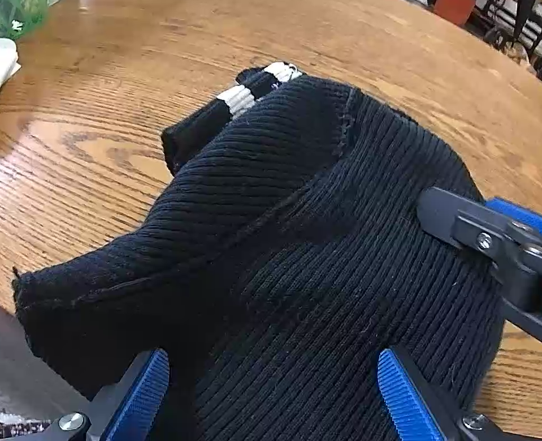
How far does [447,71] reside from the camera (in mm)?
376

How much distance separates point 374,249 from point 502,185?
0.236 metres

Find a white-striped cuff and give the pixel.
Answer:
[255, 89]

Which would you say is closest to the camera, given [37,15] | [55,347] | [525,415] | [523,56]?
[55,347]

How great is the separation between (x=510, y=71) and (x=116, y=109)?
0.605m

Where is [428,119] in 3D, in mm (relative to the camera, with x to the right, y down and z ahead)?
(149, -99, 298)

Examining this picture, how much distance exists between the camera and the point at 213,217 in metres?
0.112

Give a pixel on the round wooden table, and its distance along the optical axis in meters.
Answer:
(176,41), 0.285 meters

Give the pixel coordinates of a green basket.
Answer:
(6, 7)

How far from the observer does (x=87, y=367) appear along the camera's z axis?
0.100m

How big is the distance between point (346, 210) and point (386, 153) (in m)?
0.035

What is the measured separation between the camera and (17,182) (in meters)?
0.172

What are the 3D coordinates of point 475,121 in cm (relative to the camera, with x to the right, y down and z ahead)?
(22.0, -11.2, 32.0)

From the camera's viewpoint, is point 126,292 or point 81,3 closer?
point 126,292

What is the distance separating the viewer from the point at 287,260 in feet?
0.383

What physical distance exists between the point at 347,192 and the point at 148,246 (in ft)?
0.243

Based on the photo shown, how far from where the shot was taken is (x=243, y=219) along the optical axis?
0.380 ft

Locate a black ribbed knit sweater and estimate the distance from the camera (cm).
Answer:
(306, 256), 11.8 cm

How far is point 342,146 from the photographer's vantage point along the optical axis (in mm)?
136

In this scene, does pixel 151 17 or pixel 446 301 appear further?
pixel 151 17

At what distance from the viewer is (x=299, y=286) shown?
0.114 meters
